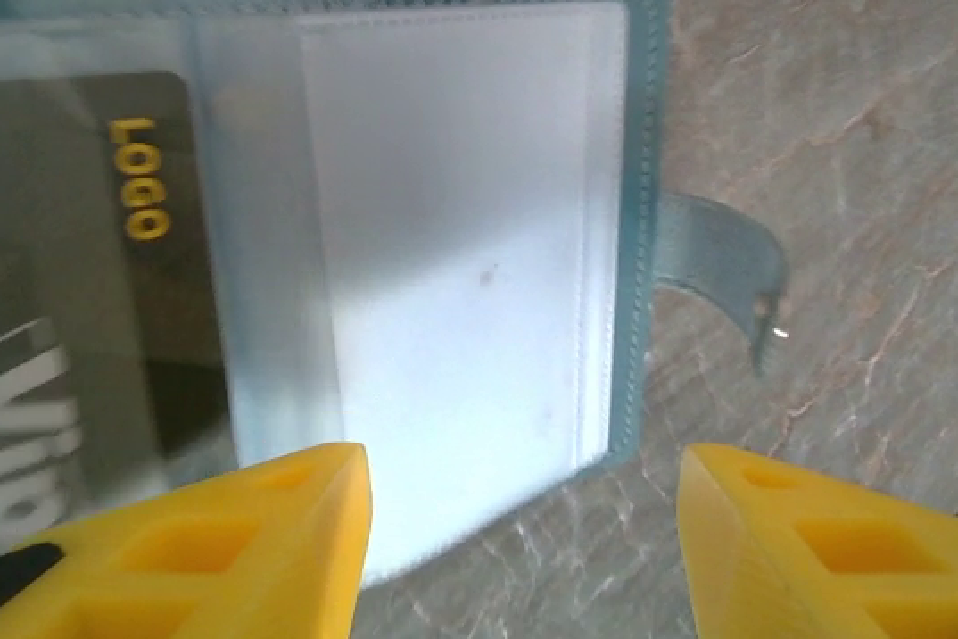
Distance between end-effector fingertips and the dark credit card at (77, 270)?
The dark credit card at (77, 270) is 61 millimeters away.
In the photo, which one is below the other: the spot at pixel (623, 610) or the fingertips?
In the photo, the spot at pixel (623, 610) is below the fingertips.
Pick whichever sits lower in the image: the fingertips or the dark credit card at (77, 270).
The fingertips are lower in the image.
